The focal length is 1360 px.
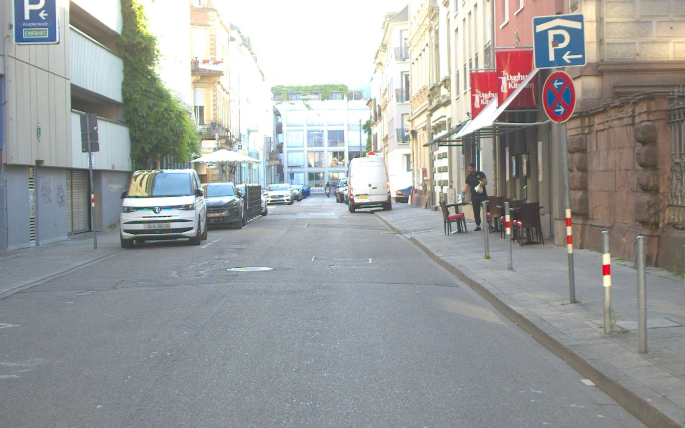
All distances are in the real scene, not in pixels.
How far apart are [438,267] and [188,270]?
13.8ft

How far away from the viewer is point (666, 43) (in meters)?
24.1

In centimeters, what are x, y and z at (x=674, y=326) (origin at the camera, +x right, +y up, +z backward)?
(309, -104, -1269)

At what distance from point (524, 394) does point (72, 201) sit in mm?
28652

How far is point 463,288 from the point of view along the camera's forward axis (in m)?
18.7

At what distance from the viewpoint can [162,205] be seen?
32.5 meters

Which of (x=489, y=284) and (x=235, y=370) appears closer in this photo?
(x=235, y=370)

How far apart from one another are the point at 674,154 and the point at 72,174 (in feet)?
71.2

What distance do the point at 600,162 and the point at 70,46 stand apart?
17.3 m

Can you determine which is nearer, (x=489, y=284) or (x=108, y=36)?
(x=489, y=284)

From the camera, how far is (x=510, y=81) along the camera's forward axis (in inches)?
1332

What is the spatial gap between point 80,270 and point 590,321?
12.6 meters

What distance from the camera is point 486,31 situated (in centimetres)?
4146

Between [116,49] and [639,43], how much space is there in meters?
24.2

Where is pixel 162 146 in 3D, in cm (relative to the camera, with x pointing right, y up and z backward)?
(-656, 244, -4951)

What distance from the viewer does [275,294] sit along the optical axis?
17.6 m

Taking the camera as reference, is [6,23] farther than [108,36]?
No

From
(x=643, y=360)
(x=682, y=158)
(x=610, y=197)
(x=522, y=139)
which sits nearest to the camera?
(x=643, y=360)

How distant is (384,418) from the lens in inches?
344

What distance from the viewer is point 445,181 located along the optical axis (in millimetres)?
60314

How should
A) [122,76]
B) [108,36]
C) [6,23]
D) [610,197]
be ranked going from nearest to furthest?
[610,197]
[6,23]
[122,76]
[108,36]

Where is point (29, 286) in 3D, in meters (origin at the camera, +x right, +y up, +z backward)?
(-4.75, -1.10, -20.70)

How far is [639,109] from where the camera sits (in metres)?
20.9
